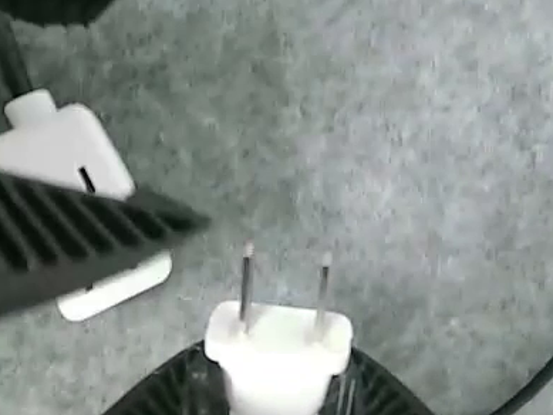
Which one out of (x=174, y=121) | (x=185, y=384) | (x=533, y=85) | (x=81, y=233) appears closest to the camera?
(x=81, y=233)

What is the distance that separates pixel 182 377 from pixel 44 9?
0.207ft

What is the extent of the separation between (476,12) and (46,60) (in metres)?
0.125

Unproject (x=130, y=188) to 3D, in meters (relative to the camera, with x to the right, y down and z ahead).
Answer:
(-0.037, -0.005, 0.166)

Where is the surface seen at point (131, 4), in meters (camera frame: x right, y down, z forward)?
(-0.038, -0.054, 0.179)

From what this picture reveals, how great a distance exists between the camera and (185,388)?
10.5 cm

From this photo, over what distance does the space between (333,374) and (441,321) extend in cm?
11.0

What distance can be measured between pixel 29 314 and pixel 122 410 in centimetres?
9.4

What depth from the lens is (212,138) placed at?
0.186 m

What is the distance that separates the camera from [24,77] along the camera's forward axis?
0.563 feet

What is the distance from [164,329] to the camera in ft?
0.623

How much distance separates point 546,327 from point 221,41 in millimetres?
143

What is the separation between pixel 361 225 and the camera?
0.648 feet

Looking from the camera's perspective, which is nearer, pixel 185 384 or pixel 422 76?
pixel 185 384

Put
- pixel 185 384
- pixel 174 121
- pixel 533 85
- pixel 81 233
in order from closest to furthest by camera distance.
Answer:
pixel 81 233 → pixel 185 384 → pixel 174 121 → pixel 533 85

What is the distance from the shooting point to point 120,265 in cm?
8.6

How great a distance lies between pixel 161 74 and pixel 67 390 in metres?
0.094

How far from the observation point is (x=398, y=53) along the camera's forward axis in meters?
0.195

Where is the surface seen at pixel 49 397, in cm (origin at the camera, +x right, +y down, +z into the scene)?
(-6.6, 5.5, 18.6)

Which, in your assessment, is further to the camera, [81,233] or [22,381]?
[22,381]

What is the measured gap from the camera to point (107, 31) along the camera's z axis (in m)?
0.178

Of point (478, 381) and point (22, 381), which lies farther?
point (478, 381)

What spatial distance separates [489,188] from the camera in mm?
205
